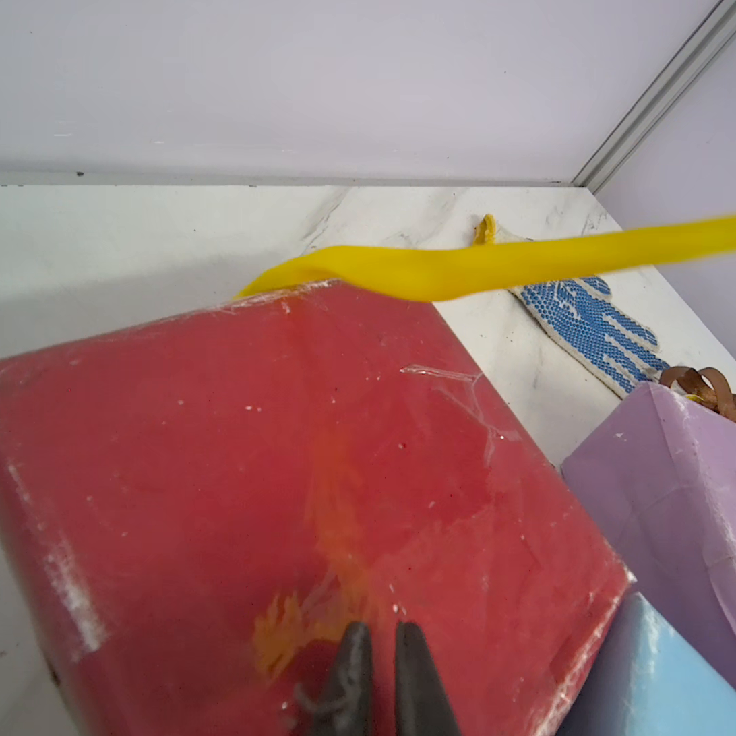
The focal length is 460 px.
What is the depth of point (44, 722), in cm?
12.4
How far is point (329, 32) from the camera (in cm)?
27.4
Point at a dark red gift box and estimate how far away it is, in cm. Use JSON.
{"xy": [242, 484], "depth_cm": 10.4}
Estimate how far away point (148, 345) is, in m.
0.112
